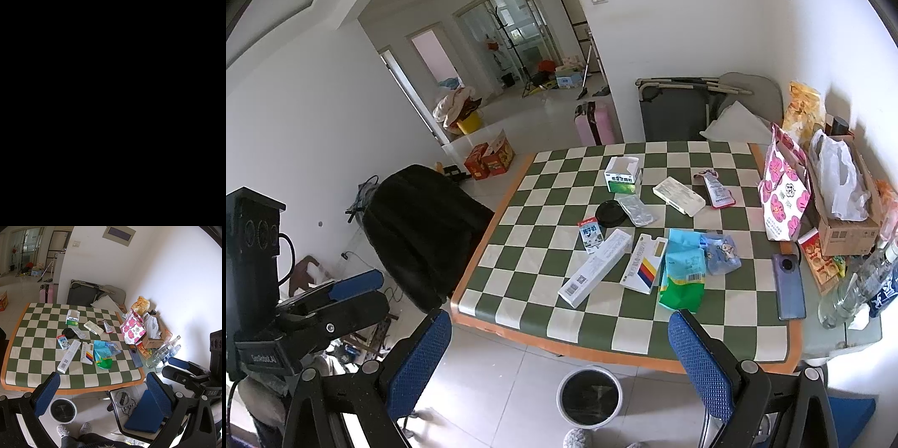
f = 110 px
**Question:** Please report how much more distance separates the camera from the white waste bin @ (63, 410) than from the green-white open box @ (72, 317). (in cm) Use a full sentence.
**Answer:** The depth gap between the green-white open box @ (72, 317) and the farther white waste bin @ (63, 410) is 12.4cm.

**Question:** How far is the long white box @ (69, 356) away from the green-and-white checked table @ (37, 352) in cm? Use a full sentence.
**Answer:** In the real scene, the long white box @ (69, 356) and the green-and-white checked table @ (37, 352) are separated by 19.3cm, point to point.

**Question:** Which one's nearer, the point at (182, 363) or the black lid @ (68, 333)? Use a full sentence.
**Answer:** The point at (182, 363) and the black lid @ (68, 333) differ in depth, and the closer of them is the point at (182, 363).

